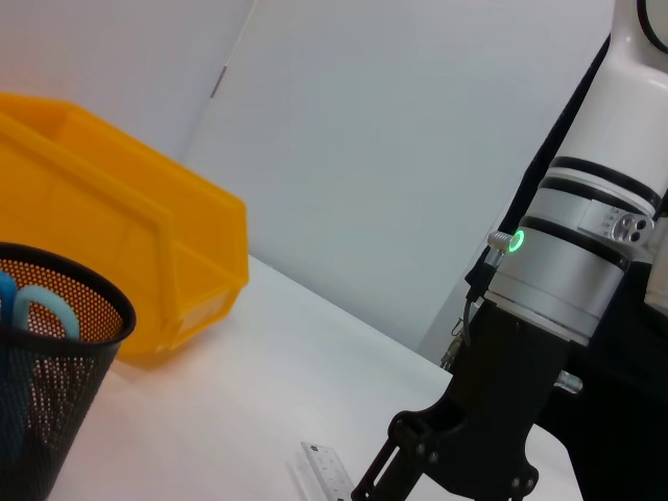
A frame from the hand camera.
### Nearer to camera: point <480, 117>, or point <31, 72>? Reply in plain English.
Point <31, 72> is nearer.

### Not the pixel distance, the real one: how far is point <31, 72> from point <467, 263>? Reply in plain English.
Roughly 0.538 meters.

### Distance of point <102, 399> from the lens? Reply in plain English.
That's 0.403 meters.

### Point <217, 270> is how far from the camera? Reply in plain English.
The camera is 0.535 meters from point <217, 270>.

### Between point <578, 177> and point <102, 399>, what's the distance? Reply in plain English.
Straight line: 0.308 meters.

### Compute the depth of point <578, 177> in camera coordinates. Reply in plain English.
The depth is 0.322 meters.

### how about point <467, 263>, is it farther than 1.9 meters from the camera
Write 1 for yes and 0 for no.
0

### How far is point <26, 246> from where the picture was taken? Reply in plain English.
0.302 meters.

